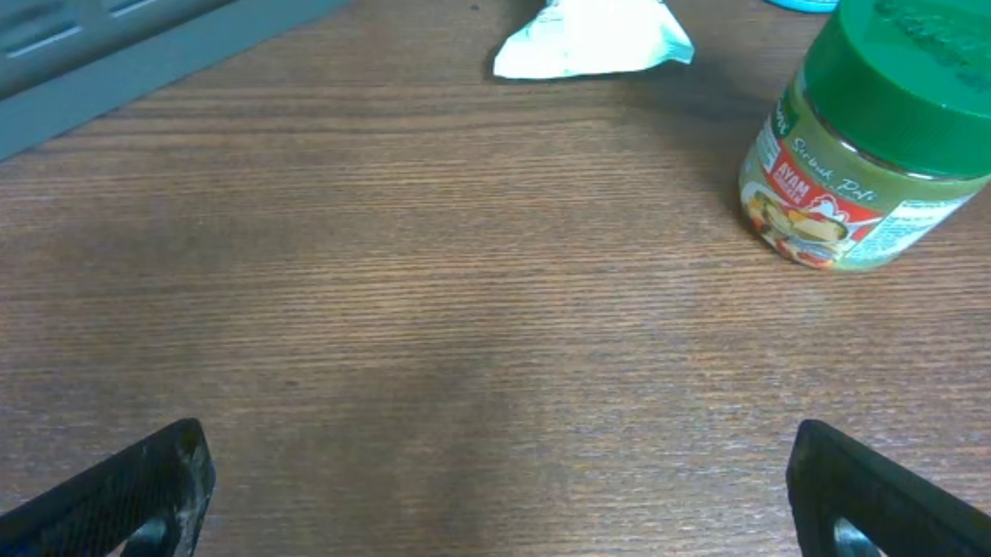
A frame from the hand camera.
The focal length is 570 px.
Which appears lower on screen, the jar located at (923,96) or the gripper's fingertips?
the gripper's fingertips
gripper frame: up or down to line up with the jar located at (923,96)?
up
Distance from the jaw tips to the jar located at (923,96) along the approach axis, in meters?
0.076 meters
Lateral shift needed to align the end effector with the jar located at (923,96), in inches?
right: 4.2 inches
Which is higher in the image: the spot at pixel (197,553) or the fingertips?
the fingertips
